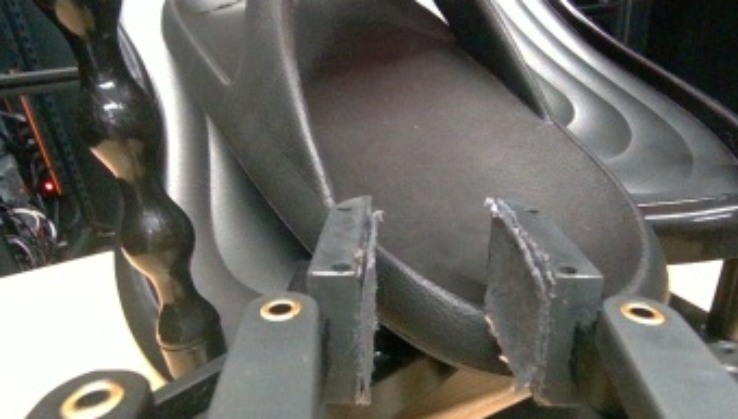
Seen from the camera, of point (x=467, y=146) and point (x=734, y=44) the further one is point (x=734, y=44).
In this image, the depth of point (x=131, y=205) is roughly 112 mm.
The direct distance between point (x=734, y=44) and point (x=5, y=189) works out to 2096 mm.
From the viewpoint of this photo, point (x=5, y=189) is 1490 mm away.
